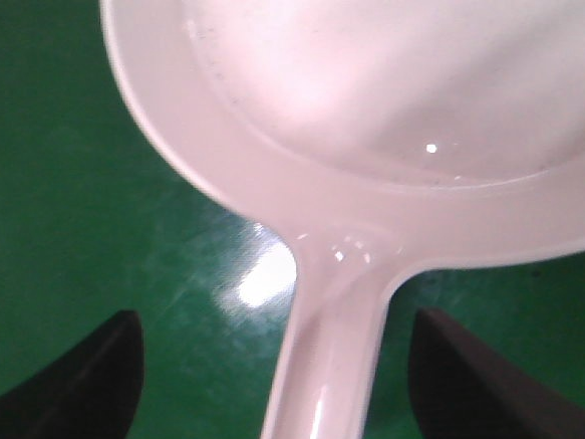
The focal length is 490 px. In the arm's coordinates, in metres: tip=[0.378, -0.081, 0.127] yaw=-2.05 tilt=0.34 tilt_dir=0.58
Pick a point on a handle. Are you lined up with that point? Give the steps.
Handle: at (317, 407)
Where the gripper would land: (312, 291)
Gap right in the picture: about 0.004 m
Gap up in the picture: about -0.034 m
Picture right, in the arm's axes = (cos(yaw), sin(yaw)) = (cos(-2.05), sin(-2.05)) = (-0.461, -0.887)
Picture up, in the arm's axes = (-sin(yaw), cos(yaw)) = (0.887, -0.461)
Move = gap right * picture right + gap up * picture up = 0.004 * (-0.461, -0.887) + (-0.034) * (0.887, -0.461) = (-0.032, 0.012) m
Goal = tip + move = (0.378, -0.081) + (-0.032, 0.012) = (0.346, -0.069) m
Length of the move = sqrt((-0.032)^2 + 0.012^2) = 0.034 m
Lined up (within 0.02 m)? 0.034 >= 0.02, so no
